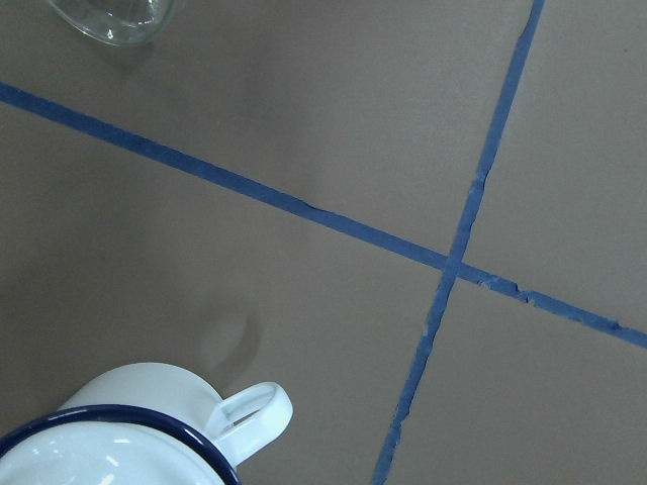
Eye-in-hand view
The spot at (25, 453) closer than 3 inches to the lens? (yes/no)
No.
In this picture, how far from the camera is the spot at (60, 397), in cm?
25.5 centimetres.
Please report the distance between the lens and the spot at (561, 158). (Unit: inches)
12.1 inches.
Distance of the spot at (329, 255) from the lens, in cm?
28.1 centimetres.
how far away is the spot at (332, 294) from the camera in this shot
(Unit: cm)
28.2 centimetres.
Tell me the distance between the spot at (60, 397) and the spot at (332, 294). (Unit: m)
0.160 metres.
